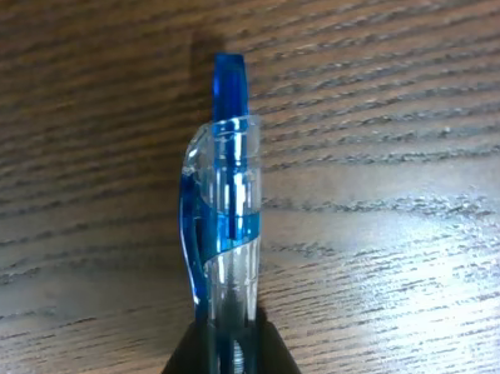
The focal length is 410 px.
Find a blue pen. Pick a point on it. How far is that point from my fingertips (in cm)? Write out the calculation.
Where the fingertips would meet: pixel (232, 340), depth ≈ 9.5 cm
Blue pen: pixel (221, 171), depth ≈ 7.8 cm
Forward = object depth - fingertip depth = 7.8 - 9.5 = -1.7 cm
Right of the fingertips ≈ -0.2 cm
Down from the fingertips ≈ -3.9 cm
Total distance = √(forward² + right² + down²) = √((-1.7)² + (-0.2)² + (-3.9)²) = 4.3 cm
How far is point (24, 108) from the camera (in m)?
0.077
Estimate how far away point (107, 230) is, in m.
0.086
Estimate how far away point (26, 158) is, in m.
0.081
